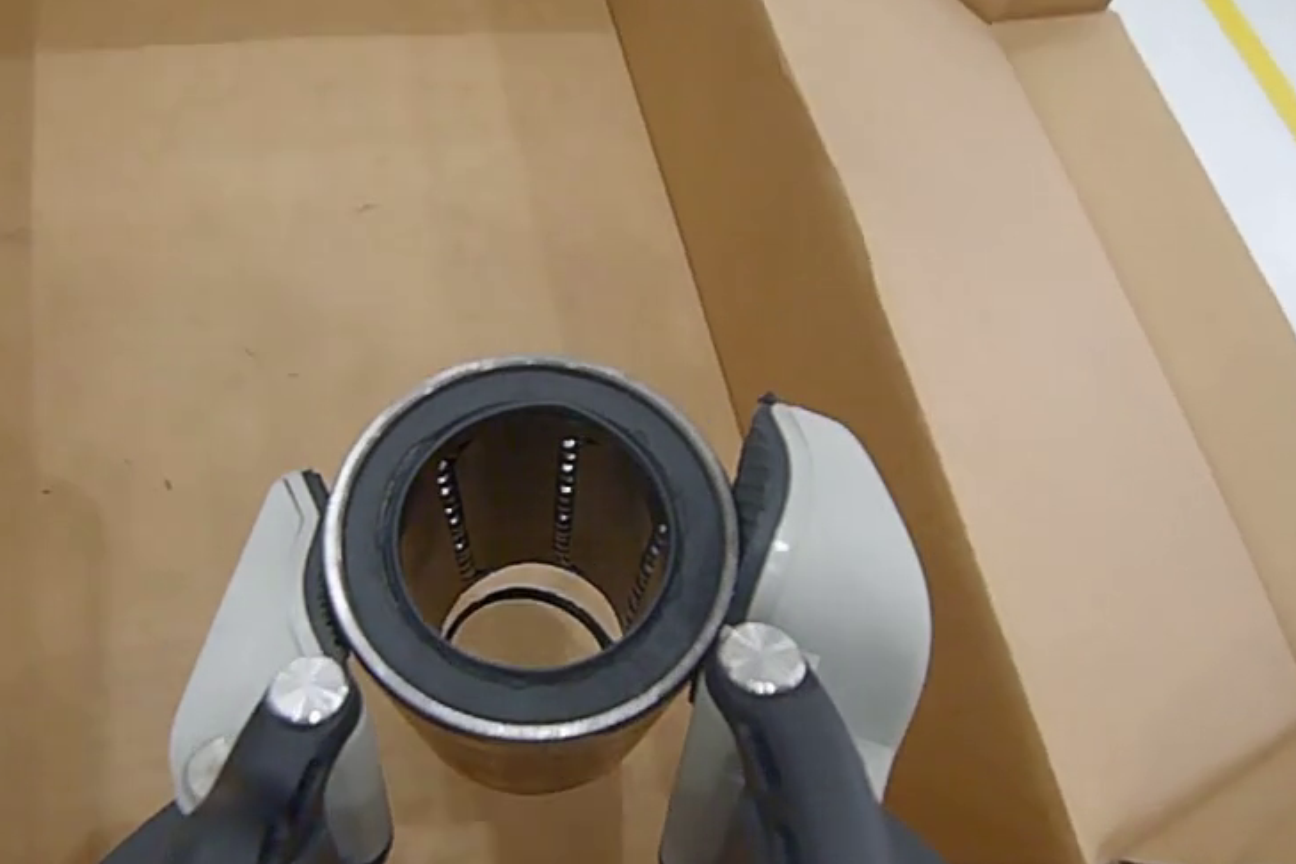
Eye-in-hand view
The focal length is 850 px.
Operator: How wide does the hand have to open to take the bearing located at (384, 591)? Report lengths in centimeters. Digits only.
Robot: 5.0
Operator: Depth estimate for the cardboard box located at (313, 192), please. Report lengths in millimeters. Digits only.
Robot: 246
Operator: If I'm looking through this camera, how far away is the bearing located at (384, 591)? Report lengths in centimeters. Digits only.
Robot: 10.3
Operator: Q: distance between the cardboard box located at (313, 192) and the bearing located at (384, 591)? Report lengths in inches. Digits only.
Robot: 7.1
